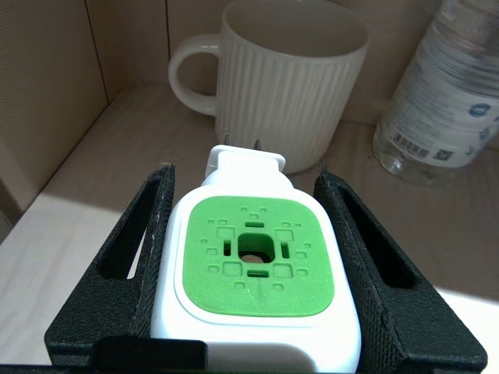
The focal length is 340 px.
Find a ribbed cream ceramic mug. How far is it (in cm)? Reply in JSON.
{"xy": [289, 98], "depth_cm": 20.7}
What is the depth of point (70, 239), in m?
0.206
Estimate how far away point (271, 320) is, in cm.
7.5
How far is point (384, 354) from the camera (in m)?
0.072
